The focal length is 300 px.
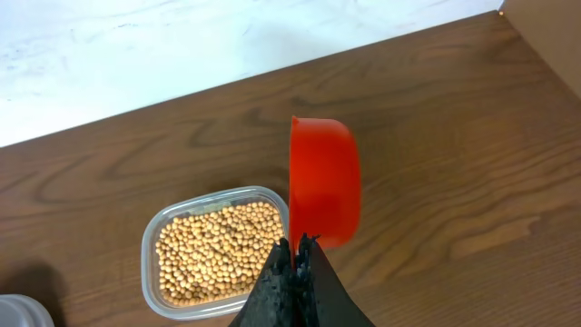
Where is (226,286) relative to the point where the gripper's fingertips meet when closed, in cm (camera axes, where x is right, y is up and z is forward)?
(-6.3, -9.5, 21.0)

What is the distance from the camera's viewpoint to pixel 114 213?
404mm

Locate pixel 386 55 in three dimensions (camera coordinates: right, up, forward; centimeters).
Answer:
(16.5, 17.7, 49.1)

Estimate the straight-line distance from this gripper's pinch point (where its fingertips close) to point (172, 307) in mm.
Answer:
250

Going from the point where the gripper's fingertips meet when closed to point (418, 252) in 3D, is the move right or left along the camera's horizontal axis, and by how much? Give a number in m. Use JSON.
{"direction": "right", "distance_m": 0.155}

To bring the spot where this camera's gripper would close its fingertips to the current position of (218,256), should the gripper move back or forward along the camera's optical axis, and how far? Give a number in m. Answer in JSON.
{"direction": "forward", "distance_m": 0.219}

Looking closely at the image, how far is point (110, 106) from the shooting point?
460mm

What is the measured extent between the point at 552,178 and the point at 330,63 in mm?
347

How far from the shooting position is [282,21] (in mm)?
421

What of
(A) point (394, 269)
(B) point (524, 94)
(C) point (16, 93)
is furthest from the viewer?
(B) point (524, 94)

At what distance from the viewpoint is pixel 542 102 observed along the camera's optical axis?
426mm

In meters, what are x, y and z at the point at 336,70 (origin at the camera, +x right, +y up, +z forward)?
(0.080, 0.151, 0.485)

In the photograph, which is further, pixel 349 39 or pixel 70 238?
pixel 349 39

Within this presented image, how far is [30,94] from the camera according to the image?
0.398 meters

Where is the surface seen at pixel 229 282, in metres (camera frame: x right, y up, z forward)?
(-0.061, -0.126, 0.306)

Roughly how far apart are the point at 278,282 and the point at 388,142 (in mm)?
378

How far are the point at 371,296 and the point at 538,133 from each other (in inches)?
12.75

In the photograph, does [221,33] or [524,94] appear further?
[524,94]

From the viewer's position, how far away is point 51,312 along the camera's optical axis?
35.4cm

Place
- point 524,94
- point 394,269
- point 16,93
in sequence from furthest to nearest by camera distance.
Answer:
point 524,94 → point 16,93 → point 394,269

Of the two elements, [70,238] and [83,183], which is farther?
[83,183]

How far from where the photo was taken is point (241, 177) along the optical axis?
16.24 inches

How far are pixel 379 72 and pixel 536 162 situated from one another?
0.813 feet

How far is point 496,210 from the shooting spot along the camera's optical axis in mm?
362

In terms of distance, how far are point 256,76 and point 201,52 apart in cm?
10.0

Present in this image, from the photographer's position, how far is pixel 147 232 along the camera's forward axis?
12.37 inches

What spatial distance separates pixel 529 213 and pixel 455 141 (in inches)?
4.82
